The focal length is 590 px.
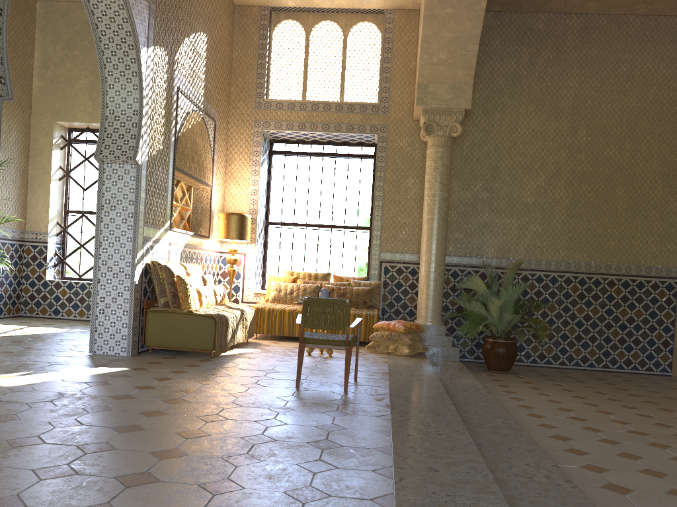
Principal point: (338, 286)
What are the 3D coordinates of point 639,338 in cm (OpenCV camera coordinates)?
(703, 122, 1367)

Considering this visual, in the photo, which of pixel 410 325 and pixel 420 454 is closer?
pixel 420 454

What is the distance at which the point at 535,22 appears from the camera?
13.8m

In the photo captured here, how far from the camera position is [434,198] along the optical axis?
1309 centimetres

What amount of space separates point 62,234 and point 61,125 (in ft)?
9.24

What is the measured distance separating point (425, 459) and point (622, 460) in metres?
2.96

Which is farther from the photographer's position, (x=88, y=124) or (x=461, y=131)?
(x=88, y=124)

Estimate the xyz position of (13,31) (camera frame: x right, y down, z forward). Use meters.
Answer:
(-7.71, -6.05, 13.89)

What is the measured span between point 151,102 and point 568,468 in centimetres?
825

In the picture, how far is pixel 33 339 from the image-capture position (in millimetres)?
10834

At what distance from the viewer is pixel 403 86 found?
1402 centimetres

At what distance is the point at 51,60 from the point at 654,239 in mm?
15301

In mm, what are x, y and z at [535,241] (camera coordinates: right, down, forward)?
(4658, -1045, 13816)

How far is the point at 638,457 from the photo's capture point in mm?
6697

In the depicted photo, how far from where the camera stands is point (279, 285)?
44.6 ft

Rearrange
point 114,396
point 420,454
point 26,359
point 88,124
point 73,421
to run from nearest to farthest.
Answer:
point 420,454 → point 73,421 → point 114,396 → point 26,359 → point 88,124

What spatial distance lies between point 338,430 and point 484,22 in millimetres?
11714

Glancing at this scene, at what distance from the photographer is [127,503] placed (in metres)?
3.67

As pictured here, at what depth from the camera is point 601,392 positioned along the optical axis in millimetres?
10908

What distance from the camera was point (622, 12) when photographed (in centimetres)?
1353

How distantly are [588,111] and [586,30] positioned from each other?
1.91 metres

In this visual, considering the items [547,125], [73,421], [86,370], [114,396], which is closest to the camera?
[73,421]

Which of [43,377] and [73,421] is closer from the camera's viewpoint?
[73,421]
